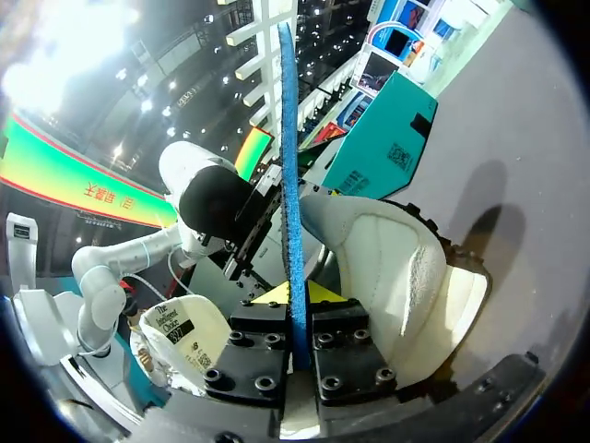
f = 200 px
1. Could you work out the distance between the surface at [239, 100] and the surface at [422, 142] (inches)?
Just about 282.4 inches.
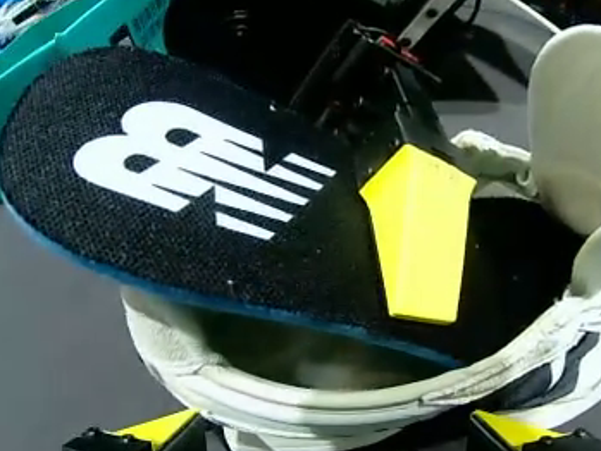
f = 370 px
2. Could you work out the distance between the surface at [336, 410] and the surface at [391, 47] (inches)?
Just about 4.5 inches.
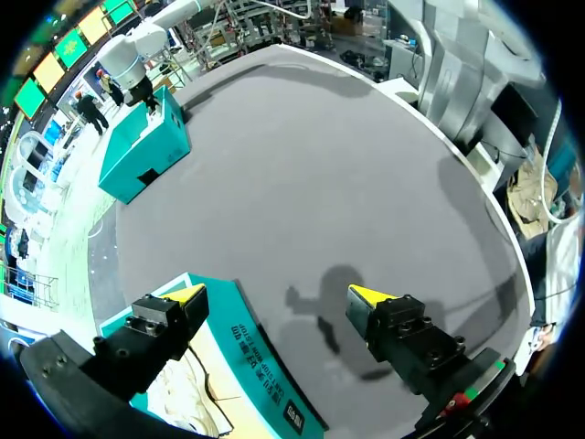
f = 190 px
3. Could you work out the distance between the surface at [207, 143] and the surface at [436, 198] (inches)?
Just about 23.6 inches.
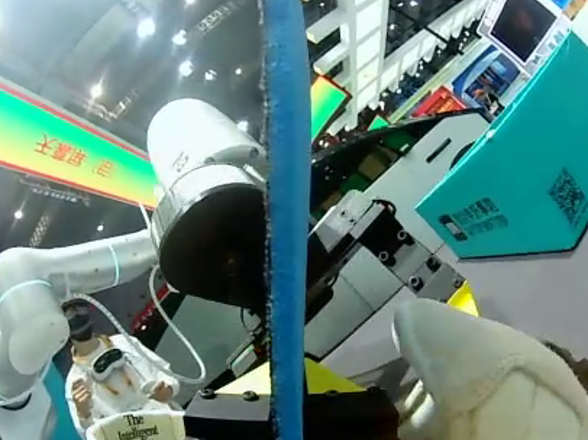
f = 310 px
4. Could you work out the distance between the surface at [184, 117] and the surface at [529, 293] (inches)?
Just about 15.2 inches.
